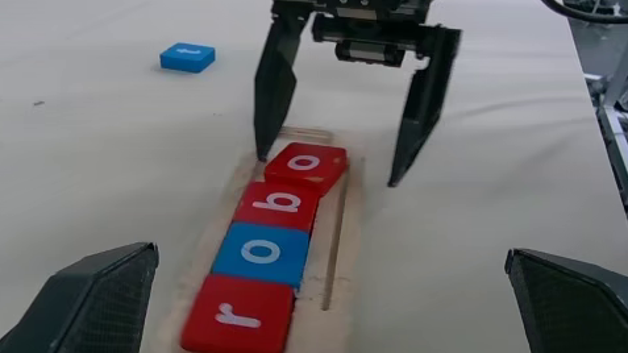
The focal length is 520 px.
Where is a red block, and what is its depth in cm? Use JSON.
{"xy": [240, 315], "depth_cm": 17.7}
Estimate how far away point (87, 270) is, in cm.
7.7
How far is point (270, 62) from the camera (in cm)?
26.1
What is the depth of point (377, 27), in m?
0.24
